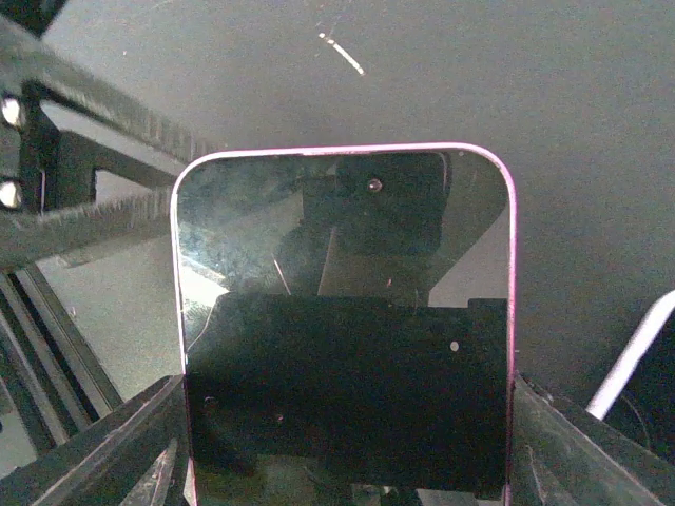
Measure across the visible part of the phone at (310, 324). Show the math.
Real size ≈ 7.1 cm
Opposite edges: (180, 326), (511, 323)
Apparent size = sqrt((511 - 180)^2 + (326 - 323)^2) = 331 px
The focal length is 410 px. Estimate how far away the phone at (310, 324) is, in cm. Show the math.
Distance = focal length * real size / apparent size = 410 * 7.1 / 331 = 8.8 cm
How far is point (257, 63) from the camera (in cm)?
24.4
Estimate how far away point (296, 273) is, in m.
0.088
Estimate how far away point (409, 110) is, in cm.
20.0
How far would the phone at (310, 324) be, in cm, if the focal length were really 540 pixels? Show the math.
Distance = focal length * real size / apparent size = 540 * 7.1 / 331 = 11.6 cm
